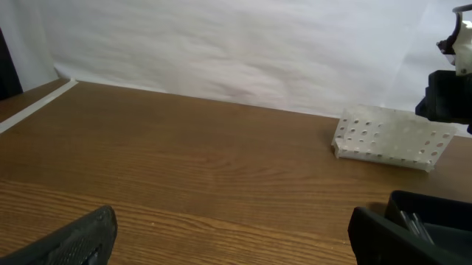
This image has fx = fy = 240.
What's the distance between the gripper's fingertips and the rack @ x=390, y=136?
Options: 94 millimeters | 442 millimeters | 204 millimeters
442 millimeters
Give me the side offset to the tray @ x=435, y=206, measured from the fingertips.
Options: left: 266 millimeters | right: 266 millimeters
right: 266 millimeters
How far does the hand have to reach forward to get level with the tray @ x=435, y=206?
Options: 189 millimeters | 377 millimeters
189 millimeters
